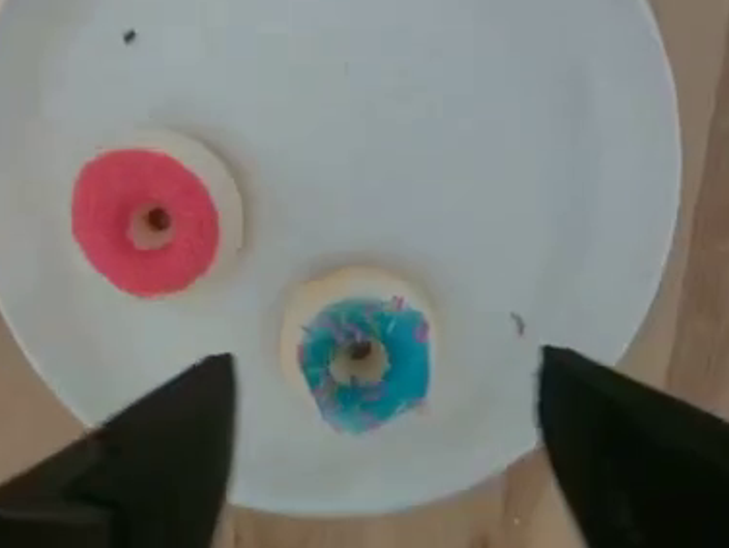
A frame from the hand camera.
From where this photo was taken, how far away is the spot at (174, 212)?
0.168 m
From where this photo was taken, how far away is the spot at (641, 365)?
0.207 m
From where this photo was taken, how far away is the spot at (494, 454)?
0.193 m
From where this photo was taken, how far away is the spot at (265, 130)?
0.181 m
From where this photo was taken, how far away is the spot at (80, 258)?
0.186 m
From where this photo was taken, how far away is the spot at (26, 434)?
0.211 m
